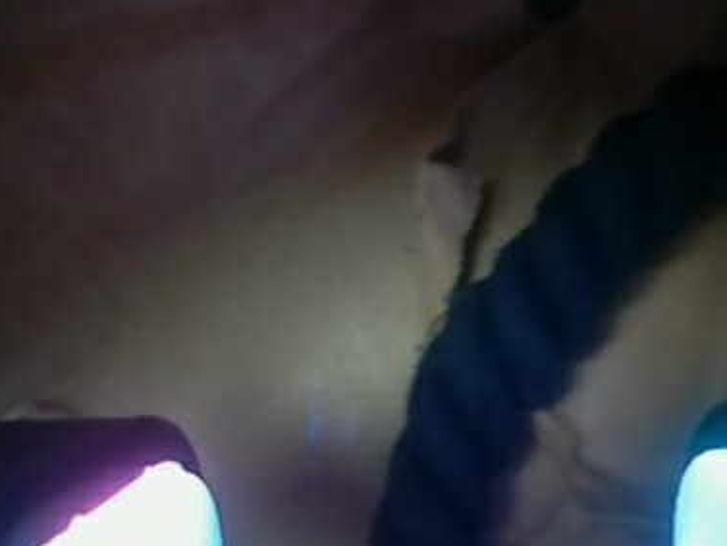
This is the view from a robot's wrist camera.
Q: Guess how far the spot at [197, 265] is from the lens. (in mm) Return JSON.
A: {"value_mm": 110}
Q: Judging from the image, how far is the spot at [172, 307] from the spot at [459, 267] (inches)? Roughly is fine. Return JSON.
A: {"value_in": 2}
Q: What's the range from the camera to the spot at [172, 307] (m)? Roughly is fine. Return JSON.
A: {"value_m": 0.11}
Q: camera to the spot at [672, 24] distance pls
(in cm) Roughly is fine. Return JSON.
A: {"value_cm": 9}
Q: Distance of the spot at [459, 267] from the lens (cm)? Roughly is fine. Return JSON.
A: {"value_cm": 10}
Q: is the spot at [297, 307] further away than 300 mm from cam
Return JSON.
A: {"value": false}
